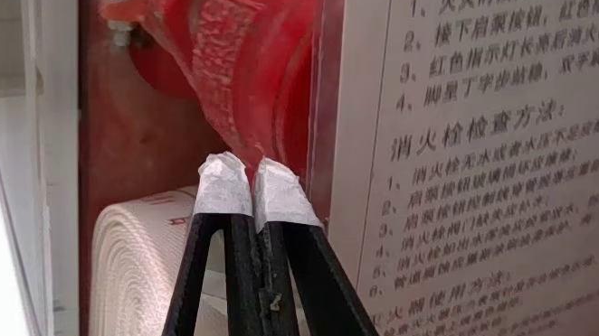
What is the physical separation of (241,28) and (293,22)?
0.023 m

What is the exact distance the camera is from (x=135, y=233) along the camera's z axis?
13.94 inches

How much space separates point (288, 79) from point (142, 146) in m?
0.262

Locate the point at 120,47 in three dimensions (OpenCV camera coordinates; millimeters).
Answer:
(-122, -82, 384)

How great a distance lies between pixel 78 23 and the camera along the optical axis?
0.350m

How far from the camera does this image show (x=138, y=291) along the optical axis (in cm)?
37.6

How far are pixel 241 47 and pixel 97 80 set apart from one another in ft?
0.686

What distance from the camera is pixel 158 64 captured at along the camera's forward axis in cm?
40.0

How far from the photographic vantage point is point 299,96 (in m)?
0.195

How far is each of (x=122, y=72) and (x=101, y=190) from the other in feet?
0.297

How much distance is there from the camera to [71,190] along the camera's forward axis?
1.293ft

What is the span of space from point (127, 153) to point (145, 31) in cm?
9.9

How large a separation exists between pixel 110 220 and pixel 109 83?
0.096m

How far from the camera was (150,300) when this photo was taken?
1.165 feet

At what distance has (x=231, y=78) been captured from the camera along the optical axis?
216 millimetres

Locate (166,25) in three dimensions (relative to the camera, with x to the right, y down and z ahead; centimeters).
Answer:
(-6.7, -7.1, 28.6)

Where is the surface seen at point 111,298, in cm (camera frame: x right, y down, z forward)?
(-14.5, 10.0, 42.7)

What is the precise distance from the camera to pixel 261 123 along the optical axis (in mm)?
209
